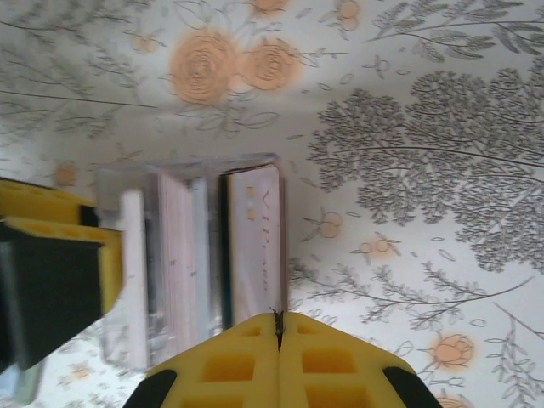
Q: Estimate the camera's range to the surface at x=190, y=302. Say it as you would aloud.
A: Fourteen centimetres
Q: Distance from camera: which is greater, the surface at x=234, y=329 or the surface at x=511, y=309?
A: The surface at x=511, y=309
Q: Estimate the camera's range to the surface at x=14, y=187. Say it as you would aloud.
A: Seventeen centimetres
Q: Of the two, the surface at x=89, y=132 and the surface at x=458, y=212, which one is farther back?
A: The surface at x=89, y=132
